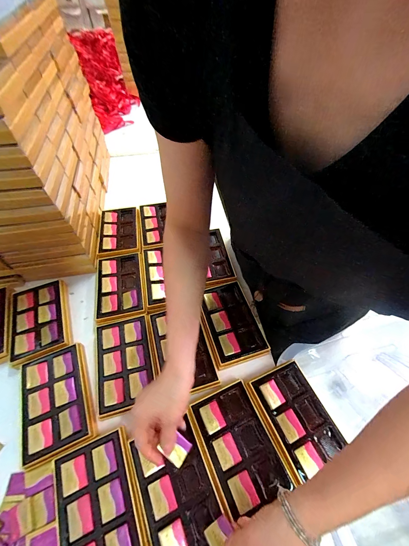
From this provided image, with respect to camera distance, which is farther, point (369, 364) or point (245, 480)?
point (369, 364)

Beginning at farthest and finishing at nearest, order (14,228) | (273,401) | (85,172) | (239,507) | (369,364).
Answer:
1. (369,364)
2. (85,172)
3. (14,228)
4. (273,401)
5. (239,507)

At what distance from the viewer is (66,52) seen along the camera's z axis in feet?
1.984

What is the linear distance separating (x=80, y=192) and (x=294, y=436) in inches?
25.09

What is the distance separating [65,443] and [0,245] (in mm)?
394

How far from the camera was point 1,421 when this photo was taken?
0.420 m

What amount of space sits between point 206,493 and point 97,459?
0.555 feet

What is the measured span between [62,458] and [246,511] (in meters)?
0.280

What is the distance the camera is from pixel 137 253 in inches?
23.41

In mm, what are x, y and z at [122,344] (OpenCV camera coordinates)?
(-158, 139, 461)

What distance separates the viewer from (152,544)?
0.309 m

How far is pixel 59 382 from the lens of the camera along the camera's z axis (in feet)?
1.375

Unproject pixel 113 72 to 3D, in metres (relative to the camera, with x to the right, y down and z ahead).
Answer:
(-0.534, -1.173, 1.393)

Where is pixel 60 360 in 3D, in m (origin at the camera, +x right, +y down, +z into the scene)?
(-0.267, 0.162, 0.443)

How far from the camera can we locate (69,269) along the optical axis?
0.578m

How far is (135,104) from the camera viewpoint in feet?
3.920

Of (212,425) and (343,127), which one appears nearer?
(343,127)

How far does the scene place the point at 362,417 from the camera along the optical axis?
77.2cm

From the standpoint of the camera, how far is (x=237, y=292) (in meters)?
0.535

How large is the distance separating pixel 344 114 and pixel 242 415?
0.414 metres

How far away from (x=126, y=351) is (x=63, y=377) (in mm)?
115

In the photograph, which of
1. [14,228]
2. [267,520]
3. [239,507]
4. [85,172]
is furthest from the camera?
[85,172]

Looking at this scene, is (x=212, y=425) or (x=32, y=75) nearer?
(x=212, y=425)
